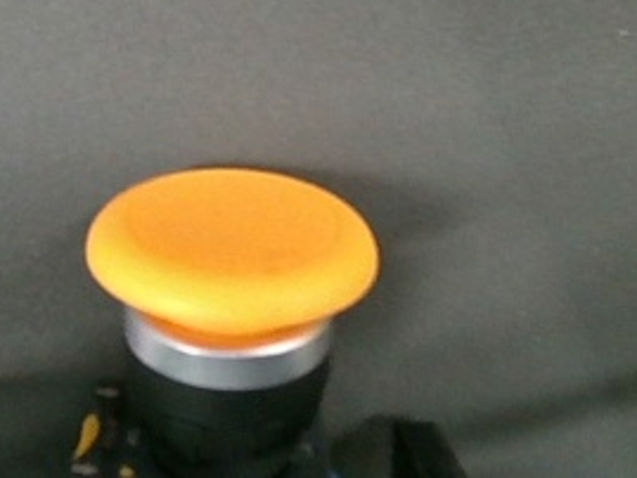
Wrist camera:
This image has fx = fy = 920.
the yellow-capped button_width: 0.039 metres.
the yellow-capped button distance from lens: 0.119 metres.
